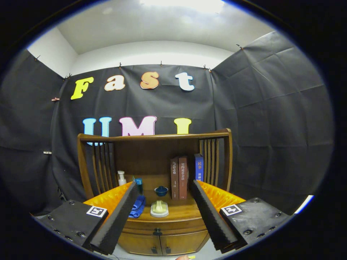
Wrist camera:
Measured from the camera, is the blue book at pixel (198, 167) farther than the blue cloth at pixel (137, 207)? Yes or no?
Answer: Yes
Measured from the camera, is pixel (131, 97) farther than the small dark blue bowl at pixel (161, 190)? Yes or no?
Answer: Yes
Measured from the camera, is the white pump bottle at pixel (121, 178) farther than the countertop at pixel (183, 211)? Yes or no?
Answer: Yes
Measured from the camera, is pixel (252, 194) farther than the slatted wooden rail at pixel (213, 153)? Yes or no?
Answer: Yes
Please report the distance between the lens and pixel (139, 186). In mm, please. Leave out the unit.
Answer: 538
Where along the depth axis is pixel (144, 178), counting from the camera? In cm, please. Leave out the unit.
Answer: 67.3
